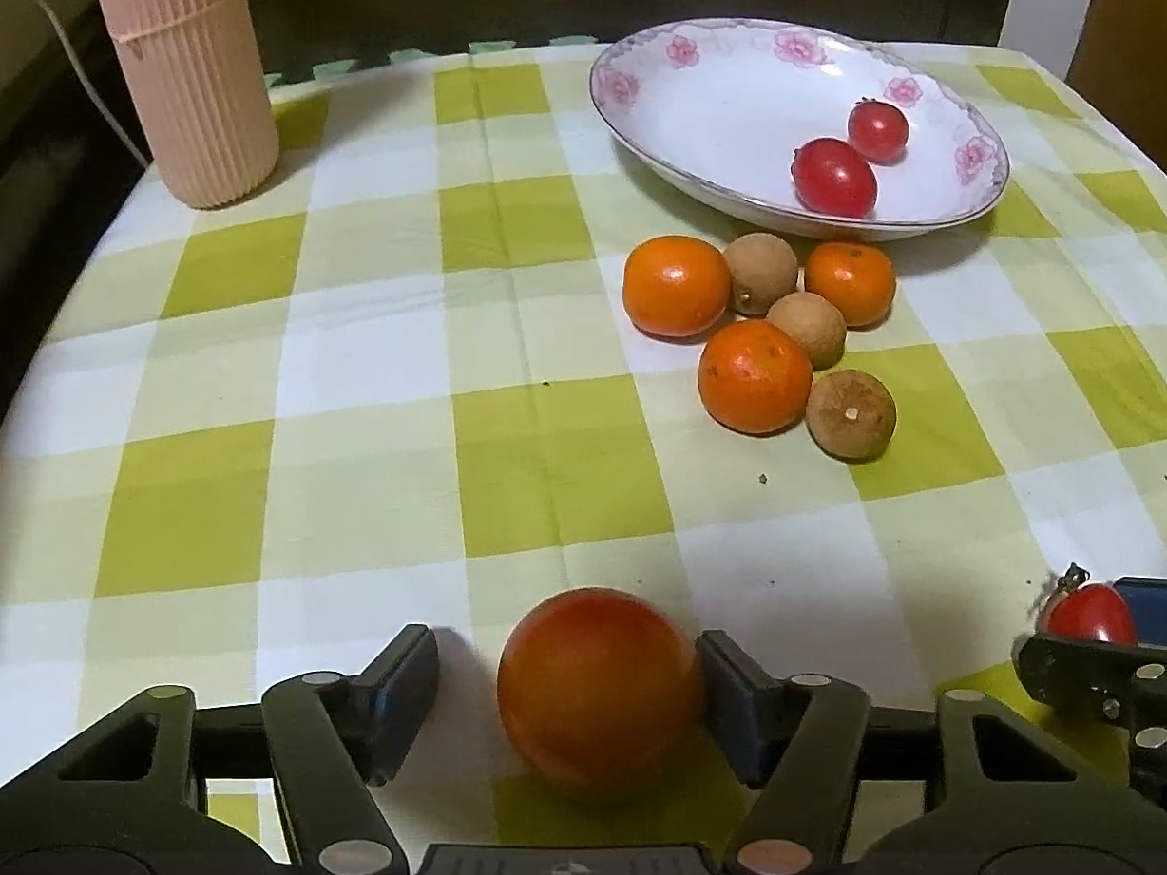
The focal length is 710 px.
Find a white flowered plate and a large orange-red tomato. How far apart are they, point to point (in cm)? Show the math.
White flowered plate: at (704, 98), depth ≈ 29.0 cm
Large orange-red tomato: at (599, 702), depth ≈ 11.8 cm
Gap across the image ≈ 22.3 cm
Depth gap = 29.0 − 11.8 = 17.2 cm
Distance = √(gap across the image² + depth gap²) = √(22.3² + 17.2²) = 28.2 cm
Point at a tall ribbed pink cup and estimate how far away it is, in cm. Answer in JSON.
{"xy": [177, 23], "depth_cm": 18.7}
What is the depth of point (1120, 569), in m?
0.17
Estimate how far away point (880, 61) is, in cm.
28.1
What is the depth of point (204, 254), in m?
0.25
